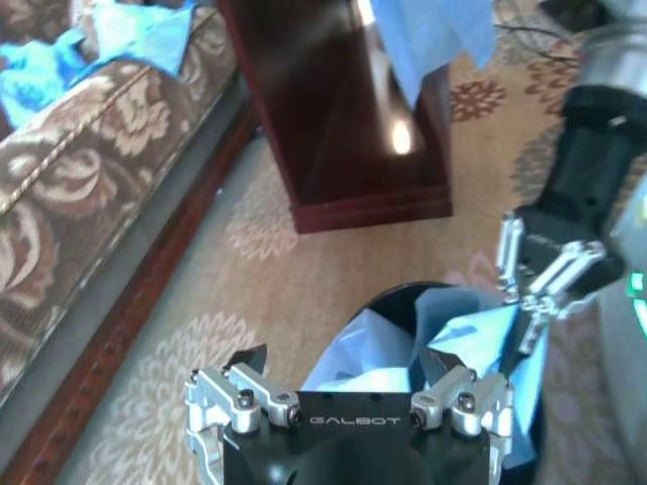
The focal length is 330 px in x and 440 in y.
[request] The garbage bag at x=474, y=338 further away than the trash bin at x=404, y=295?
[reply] no
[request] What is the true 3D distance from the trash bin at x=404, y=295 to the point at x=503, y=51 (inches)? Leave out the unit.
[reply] 46.8
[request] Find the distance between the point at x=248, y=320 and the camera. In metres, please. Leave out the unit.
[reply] 0.851
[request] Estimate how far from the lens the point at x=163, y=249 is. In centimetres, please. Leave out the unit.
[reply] 92.2
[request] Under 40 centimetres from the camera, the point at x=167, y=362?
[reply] no
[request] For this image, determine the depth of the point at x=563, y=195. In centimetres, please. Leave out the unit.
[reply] 26.7
